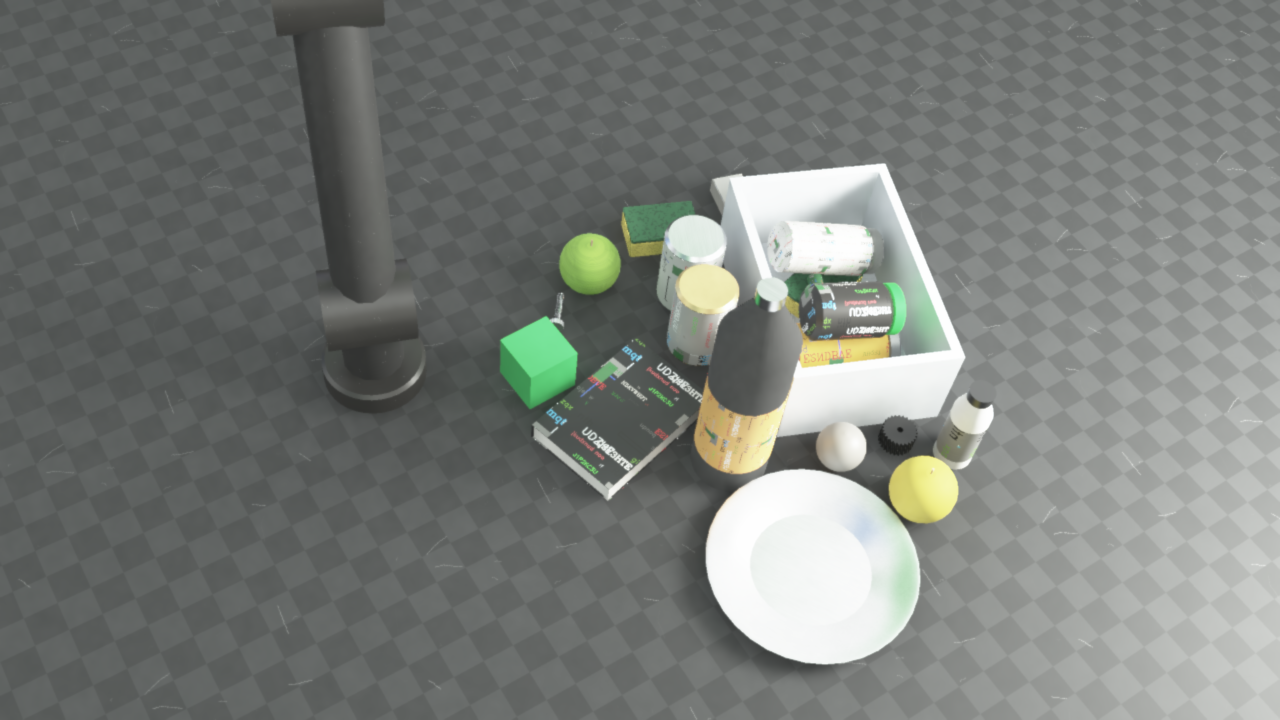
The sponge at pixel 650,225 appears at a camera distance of 5.7 ft.
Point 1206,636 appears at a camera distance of 4.9 ft.
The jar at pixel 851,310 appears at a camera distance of 5.0 ft.
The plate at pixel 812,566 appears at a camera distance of 4.9 ft.
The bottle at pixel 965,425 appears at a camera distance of 5.0 ft.
